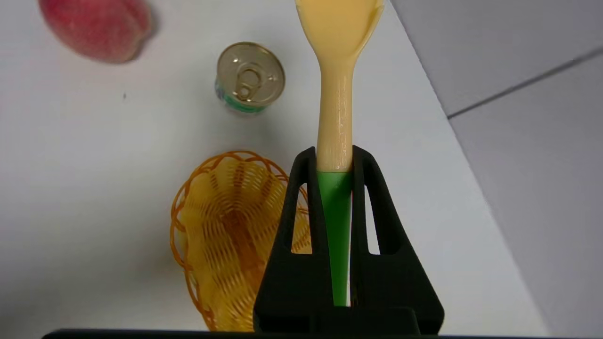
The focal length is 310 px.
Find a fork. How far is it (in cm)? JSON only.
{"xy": [335, 136], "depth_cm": 11.5}
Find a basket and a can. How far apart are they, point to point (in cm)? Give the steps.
Basket: at (226, 235), depth: about 27.1 cm
Can: at (249, 77), depth: about 29.8 cm
Offset in the image plane: about 14.9 cm
Depth offset = 29.8 - 27.1 = 2.7 cm
Distance = sqrt(offset in the image plane^2 + depth offset^2) = sqrt(14.9^2 + 2.7^2) = 15.1 cm
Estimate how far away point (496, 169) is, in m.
0.410
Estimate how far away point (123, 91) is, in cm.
27.8
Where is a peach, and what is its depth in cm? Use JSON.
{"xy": [96, 28], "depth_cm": 22.6}
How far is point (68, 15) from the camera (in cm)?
21.8
